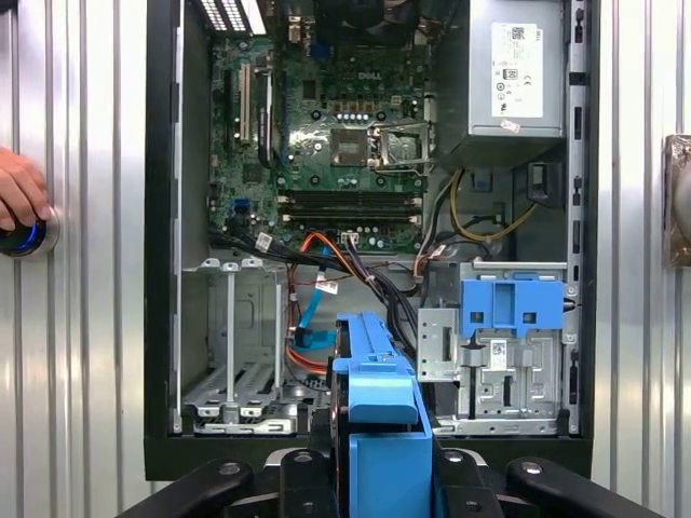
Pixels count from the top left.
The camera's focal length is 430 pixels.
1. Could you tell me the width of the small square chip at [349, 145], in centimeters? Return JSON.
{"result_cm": 4.1}
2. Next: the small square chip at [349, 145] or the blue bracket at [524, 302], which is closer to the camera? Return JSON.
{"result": "blue bracket"}
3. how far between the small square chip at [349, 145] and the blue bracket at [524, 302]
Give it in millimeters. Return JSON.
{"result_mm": 262}
